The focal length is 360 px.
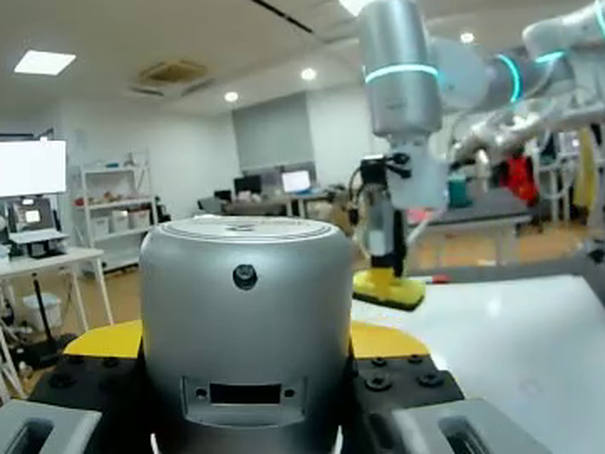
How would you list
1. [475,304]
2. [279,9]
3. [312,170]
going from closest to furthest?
[475,304], [279,9], [312,170]

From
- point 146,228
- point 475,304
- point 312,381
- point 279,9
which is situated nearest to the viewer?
point 312,381

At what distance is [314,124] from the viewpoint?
536.3cm

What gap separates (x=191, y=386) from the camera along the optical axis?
7.2cm

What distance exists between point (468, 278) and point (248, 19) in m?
3.194

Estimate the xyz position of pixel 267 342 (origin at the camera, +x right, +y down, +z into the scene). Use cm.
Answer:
(-0.7, 2.5, 7.2)

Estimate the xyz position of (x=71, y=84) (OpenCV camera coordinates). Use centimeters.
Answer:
(-291.8, -174.2, 353.8)

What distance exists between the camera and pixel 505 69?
0.521m

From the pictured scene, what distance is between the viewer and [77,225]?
4148 millimetres

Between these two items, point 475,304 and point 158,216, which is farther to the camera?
point 158,216

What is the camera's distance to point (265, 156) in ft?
18.751

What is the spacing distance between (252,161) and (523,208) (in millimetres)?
4841

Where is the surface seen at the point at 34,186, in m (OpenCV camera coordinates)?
(-1.686, -0.196, 1.777)

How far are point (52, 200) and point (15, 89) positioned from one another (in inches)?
78.59

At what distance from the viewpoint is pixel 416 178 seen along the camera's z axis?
0.410 metres

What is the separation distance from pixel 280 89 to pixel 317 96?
0.601m

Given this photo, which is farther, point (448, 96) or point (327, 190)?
point (327, 190)

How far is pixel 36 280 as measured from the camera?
186.8 cm

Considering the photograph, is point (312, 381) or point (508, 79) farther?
point (508, 79)

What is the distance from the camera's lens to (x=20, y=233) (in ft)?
5.637

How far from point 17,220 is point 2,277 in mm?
631

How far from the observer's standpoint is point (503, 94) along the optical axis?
0.535 m

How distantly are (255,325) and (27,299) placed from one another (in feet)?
10.706
